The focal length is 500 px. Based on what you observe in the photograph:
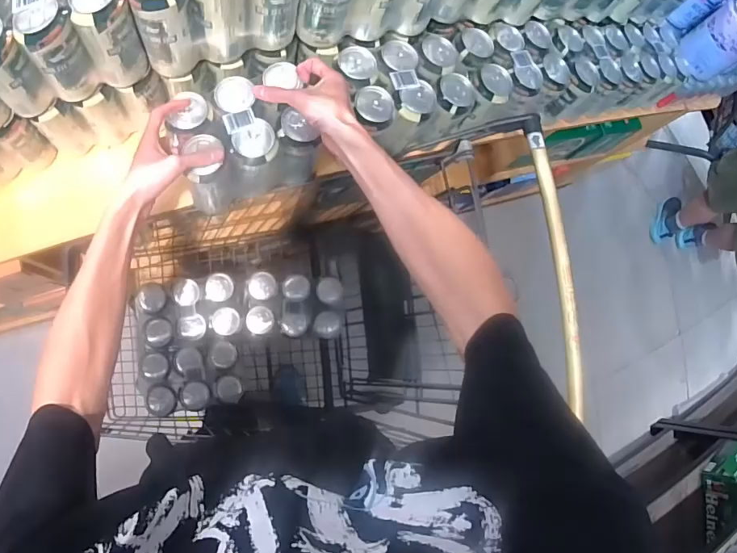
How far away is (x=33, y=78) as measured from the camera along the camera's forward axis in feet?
1.452

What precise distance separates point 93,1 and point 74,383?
0.384 m

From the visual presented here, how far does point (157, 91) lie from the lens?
0.600 meters

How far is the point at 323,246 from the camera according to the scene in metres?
1.117

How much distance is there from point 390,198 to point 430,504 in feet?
0.944

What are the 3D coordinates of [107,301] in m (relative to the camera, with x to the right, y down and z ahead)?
(-0.246, 0.024, 0.423)

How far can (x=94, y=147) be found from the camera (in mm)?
662

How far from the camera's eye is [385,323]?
0.892 m

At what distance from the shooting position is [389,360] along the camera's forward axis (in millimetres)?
895

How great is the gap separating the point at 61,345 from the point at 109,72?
34.3 cm

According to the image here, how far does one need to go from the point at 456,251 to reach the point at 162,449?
1.556ft

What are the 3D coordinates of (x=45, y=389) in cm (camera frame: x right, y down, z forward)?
(-27.5, 10.1, 35.5)

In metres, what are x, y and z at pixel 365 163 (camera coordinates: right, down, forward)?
(-0.001, -0.116, 0.506)

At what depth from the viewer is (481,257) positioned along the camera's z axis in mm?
455

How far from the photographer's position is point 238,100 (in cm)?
57.9

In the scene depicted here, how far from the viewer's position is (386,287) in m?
0.885
